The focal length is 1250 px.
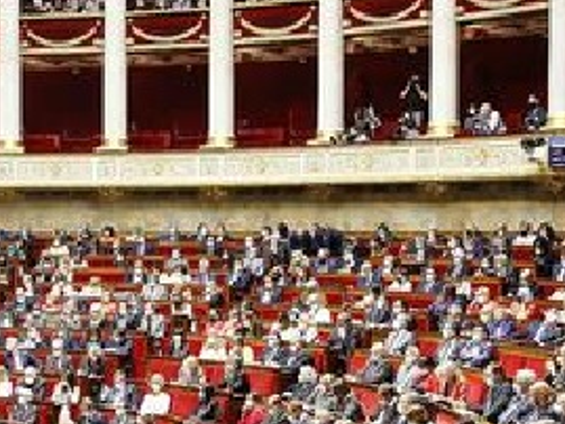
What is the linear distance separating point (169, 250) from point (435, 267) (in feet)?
20.9

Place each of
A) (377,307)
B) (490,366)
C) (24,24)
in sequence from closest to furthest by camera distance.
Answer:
1. (490,366)
2. (377,307)
3. (24,24)

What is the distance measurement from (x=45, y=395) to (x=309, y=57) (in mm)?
14891

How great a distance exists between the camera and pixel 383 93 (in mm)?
31828

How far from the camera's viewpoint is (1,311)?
21968 millimetres

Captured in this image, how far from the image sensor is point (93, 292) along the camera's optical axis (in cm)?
2265

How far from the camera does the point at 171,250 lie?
25.3 meters

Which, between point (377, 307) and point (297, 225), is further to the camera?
point (297, 225)

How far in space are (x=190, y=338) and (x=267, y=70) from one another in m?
14.0

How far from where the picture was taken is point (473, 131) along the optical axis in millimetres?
25888

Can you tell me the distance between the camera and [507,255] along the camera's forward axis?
2091 centimetres

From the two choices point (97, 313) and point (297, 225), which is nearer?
point (97, 313)

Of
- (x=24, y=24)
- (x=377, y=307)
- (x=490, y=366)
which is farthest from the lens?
(x=24, y=24)

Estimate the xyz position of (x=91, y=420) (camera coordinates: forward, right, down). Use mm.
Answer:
(17429, -2694, 2969)

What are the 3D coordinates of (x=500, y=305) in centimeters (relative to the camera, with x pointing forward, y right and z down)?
(1818, 302, 133)

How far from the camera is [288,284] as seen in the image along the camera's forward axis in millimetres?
21876

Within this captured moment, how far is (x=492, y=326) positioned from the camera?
17.1m

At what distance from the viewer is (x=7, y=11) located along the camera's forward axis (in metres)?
30.4

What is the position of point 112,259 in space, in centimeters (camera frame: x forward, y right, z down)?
(2519, -344, 95)

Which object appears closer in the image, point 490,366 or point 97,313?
point 490,366

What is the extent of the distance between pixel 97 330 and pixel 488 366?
738 cm

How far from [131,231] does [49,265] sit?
210 inches

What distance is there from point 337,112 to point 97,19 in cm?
665
